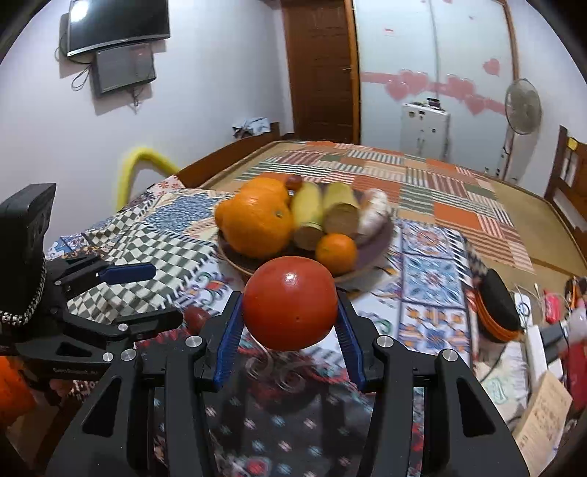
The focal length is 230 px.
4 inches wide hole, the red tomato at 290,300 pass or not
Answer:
yes
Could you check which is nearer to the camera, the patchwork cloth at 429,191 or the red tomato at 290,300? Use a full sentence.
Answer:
Of the patchwork cloth at 429,191 and the red tomato at 290,300, the shallower in depth is the red tomato.
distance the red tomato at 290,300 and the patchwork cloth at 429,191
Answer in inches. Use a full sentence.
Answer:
As the crow flies, the red tomato at 290,300 to the patchwork cloth at 429,191 is 33.6 inches.
